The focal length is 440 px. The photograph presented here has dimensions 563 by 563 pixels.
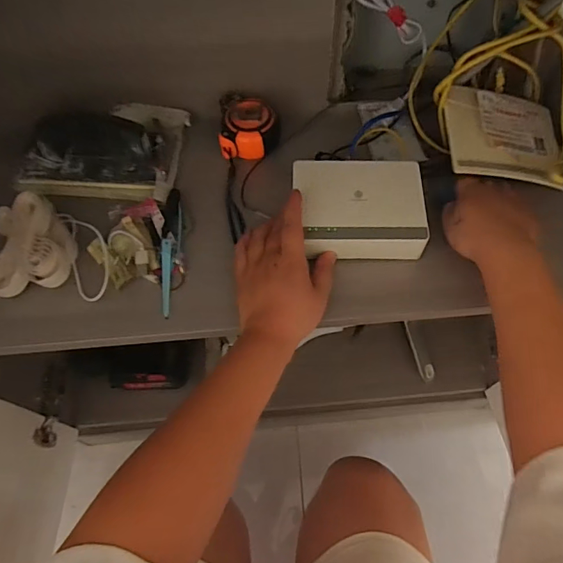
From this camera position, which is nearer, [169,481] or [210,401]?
[169,481]

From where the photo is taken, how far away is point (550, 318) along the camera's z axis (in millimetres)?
325

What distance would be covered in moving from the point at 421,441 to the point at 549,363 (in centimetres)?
56.5

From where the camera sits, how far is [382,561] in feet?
1.575

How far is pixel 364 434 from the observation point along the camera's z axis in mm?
846

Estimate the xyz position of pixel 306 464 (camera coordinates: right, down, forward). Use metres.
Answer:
(0.049, 0.357, 0.840)

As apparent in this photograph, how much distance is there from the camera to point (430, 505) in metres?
0.809

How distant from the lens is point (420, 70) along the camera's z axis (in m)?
0.540

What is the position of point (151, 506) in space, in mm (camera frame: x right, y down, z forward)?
(-87, 152, 294)

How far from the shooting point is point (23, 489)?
635 millimetres

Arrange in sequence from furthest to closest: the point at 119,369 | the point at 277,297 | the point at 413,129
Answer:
the point at 119,369 > the point at 413,129 > the point at 277,297

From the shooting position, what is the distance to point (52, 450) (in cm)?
69.5

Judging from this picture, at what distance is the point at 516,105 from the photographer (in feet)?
1.693

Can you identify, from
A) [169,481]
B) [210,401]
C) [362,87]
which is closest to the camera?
[169,481]

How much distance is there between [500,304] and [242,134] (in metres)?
0.339

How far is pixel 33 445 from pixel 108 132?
18.16 inches

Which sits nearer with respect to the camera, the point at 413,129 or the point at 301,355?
the point at 413,129

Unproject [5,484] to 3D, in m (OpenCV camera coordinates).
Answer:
(-0.371, 0.275, 0.605)

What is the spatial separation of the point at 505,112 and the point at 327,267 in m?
0.286

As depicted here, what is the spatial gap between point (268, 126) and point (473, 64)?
9.13 inches

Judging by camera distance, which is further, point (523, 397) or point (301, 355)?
point (301, 355)

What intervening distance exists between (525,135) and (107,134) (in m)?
0.478

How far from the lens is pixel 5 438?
609mm
